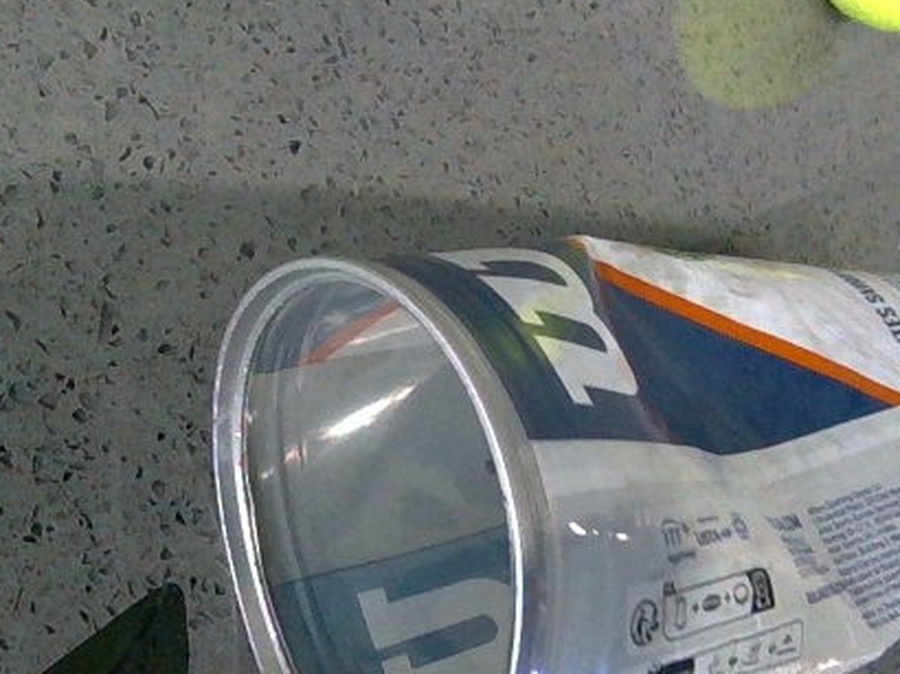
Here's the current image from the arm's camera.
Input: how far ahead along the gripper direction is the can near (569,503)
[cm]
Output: About 1.0cm.
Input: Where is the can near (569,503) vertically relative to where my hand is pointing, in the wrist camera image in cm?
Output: Up by 1.0cm.
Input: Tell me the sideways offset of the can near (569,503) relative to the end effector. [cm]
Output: Right by 0.5cm.
